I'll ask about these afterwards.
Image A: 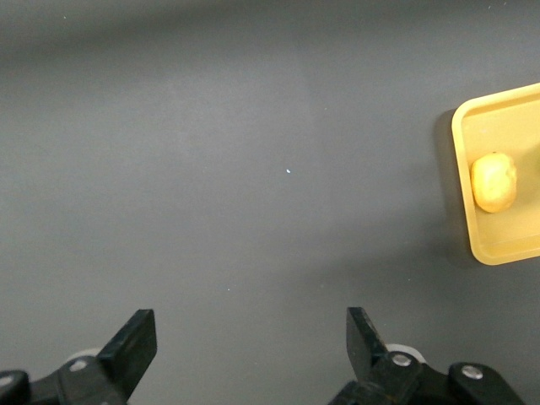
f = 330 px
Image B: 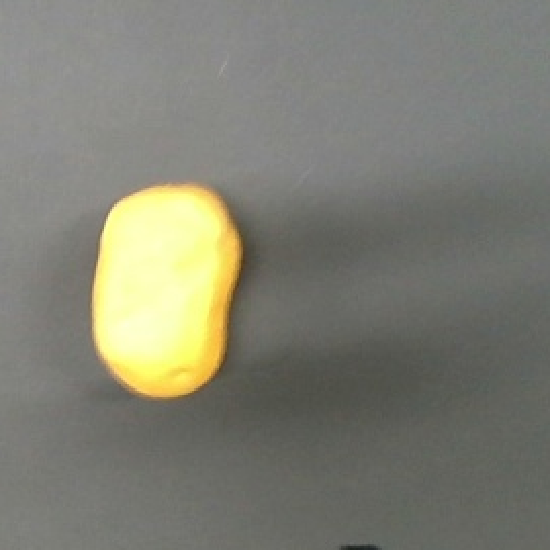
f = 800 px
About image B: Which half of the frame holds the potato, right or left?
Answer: left
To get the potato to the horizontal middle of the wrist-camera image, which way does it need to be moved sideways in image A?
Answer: left
